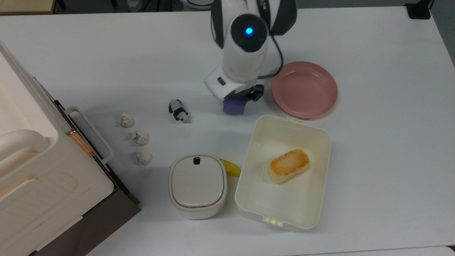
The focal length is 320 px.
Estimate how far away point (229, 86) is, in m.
0.700
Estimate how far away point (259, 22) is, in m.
0.582
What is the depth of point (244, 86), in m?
0.719
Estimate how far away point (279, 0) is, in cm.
63.3
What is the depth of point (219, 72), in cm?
70.7
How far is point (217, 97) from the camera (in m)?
0.706
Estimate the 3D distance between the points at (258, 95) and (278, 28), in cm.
21.3
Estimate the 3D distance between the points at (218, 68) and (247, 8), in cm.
14.4
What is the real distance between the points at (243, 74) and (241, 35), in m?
0.099
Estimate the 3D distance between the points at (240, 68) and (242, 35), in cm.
7.4
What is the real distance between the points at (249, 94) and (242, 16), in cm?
31.5
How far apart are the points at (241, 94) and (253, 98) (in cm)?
9.0
